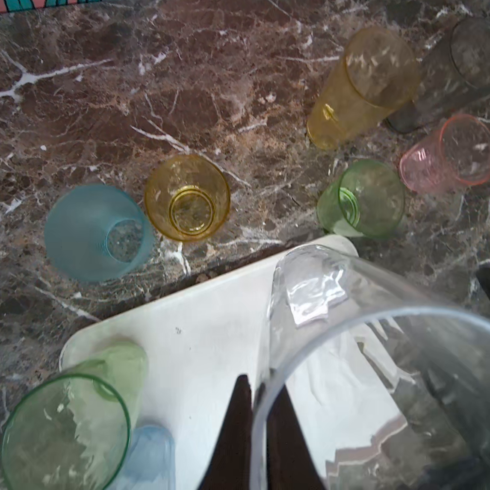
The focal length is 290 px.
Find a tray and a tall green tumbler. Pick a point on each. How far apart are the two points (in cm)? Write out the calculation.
Tray: at (203, 332), depth ≈ 35.9 cm
Tall green tumbler: at (69, 421), depth ≈ 20.8 cm
Offset in the image plane ≈ 6.8 cm
Depth offset = 35.9 - 20.8 = 15.1 cm
Straight-line distance = sqrt(offset in the image plane^2 + depth offset^2) = sqrt(6.8^2 + 15.1^2) = 16.6 cm
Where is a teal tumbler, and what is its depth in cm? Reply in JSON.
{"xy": [87, 235], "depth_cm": 24.7}
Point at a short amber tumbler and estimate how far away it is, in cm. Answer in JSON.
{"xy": [187, 199], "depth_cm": 37.8}
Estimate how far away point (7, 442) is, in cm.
19.8
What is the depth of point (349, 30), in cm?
45.6
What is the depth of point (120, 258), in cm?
24.9
